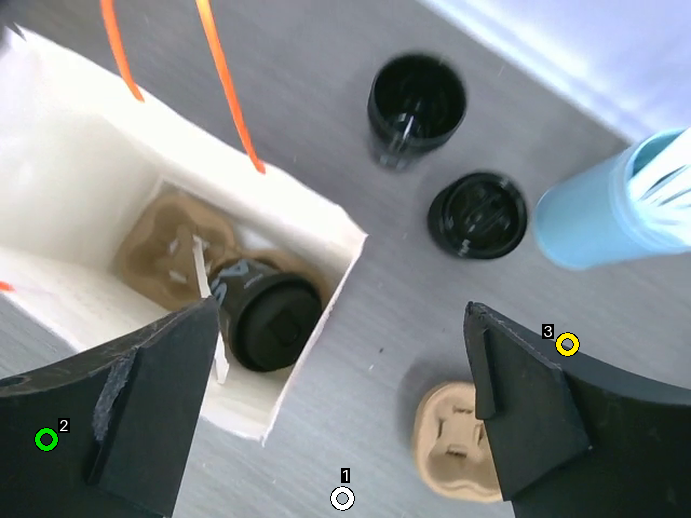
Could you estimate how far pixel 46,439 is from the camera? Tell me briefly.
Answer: Estimated at 64mm.
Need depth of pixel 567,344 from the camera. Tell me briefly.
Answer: That's 488mm.
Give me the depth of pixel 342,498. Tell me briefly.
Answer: Estimated at 449mm.
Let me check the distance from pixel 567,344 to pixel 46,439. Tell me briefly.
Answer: Estimated: 525mm.
